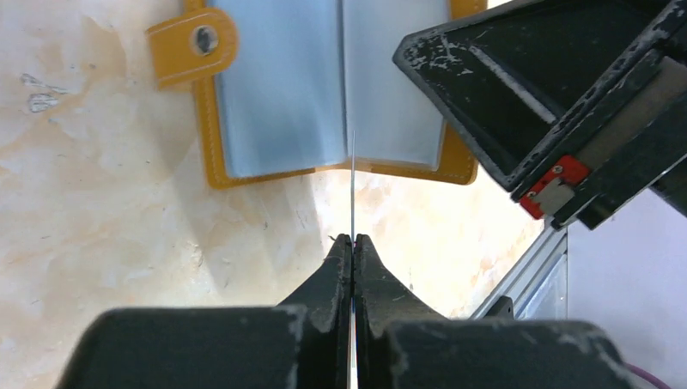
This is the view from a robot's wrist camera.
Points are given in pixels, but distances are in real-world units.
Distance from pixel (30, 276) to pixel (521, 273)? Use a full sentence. distance from pixel (521, 273) to pixel (30, 276) is roughly 45.8 cm
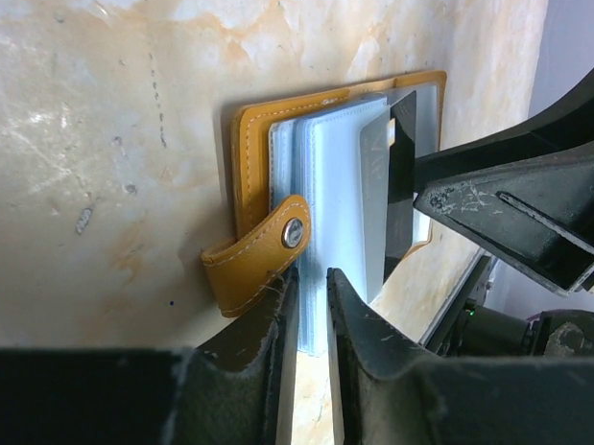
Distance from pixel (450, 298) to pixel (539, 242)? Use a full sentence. distance from pixel (539, 242) to pixel (450, 298) is roughly 21.4 cm
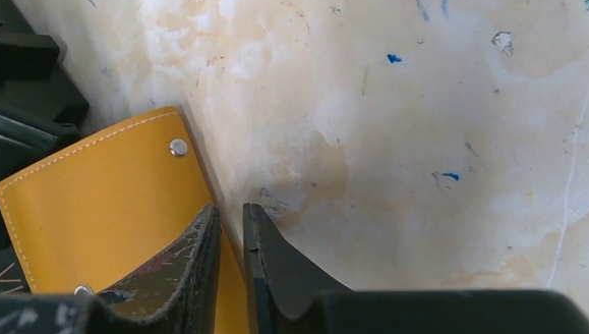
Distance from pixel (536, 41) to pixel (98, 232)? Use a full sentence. distance from pixel (98, 232) to pixel (536, 41) is roughly 14.2 cm
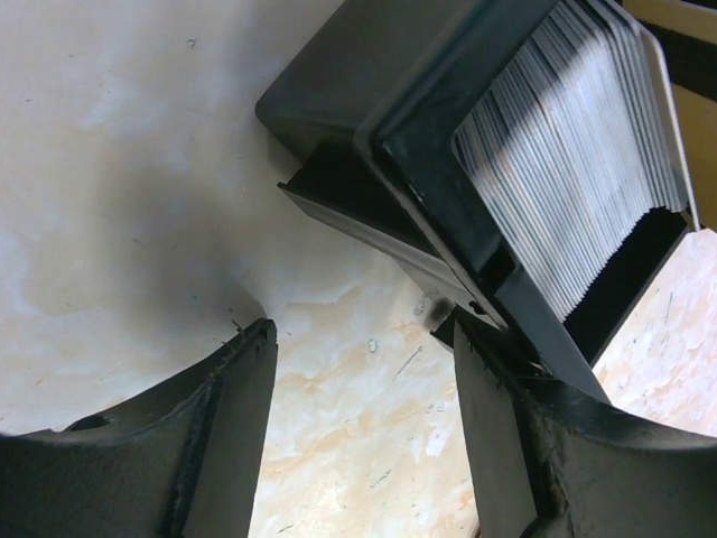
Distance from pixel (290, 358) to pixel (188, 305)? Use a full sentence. distance from pixel (188, 305) to pixel (290, 358) is roughly 4.1 cm
